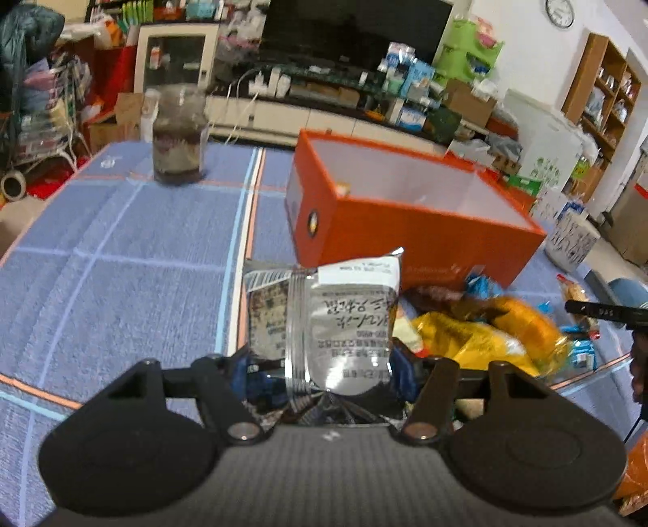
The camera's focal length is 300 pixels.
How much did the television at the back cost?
Can't tell from the photo.
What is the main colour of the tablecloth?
Blue.
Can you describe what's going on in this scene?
A black gripper is at a table covered with a checked cloth, with a shiny snack-like packet between its jaws. Behind the packet are an open box, a glass jar and a pile of colourful wrapped packets. The room beyond is cluttered, with a television on a cabinet, shelves and a wall clock.
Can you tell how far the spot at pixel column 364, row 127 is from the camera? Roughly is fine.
About 143 cm.
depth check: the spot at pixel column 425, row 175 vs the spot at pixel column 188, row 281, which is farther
The spot at pixel column 425, row 175.
